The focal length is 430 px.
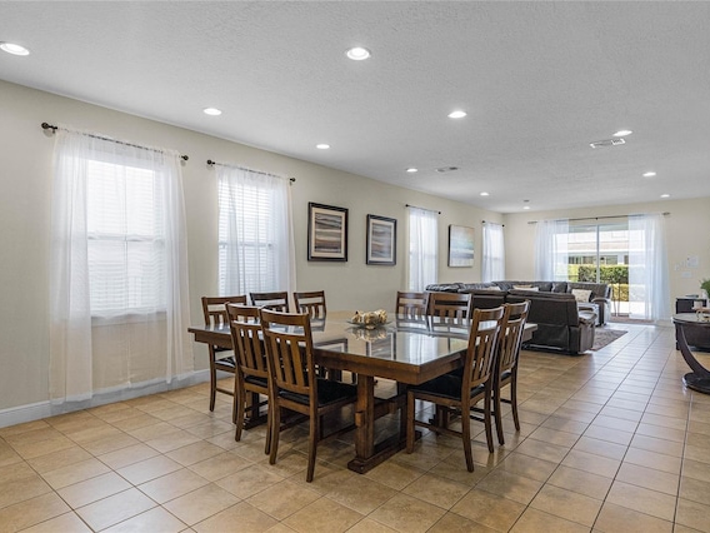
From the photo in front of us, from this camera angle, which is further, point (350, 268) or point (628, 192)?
point (628, 192)

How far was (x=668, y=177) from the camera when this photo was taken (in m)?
6.16

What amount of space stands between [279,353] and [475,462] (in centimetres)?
135

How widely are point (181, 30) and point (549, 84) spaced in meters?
2.49

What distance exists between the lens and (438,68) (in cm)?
288

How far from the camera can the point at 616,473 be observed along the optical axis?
7.88 ft

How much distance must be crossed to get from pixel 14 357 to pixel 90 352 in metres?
0.48

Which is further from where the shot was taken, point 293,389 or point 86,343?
point 86,343

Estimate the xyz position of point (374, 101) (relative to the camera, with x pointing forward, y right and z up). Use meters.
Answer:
(3.50, 0.16, 1.35)

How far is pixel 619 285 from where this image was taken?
29.5 feet

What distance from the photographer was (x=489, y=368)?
260cm

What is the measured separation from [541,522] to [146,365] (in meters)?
3.45

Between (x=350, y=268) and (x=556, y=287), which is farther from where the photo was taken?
(x=556, y=287)

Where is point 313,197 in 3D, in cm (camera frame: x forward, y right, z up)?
(555, -54, 90)

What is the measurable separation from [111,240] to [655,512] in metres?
4.17

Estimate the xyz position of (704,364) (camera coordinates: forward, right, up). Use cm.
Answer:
(501, 419, -118)

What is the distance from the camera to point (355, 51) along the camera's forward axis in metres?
2.68

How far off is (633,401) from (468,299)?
67.1 inches

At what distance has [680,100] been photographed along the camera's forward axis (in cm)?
335

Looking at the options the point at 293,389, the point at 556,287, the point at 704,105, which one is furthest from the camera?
the point at 556,287

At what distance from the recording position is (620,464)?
251cm

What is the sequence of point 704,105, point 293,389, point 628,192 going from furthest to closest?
point 628,192
point 704,105
point 293,389

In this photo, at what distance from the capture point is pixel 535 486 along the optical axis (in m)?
2.27
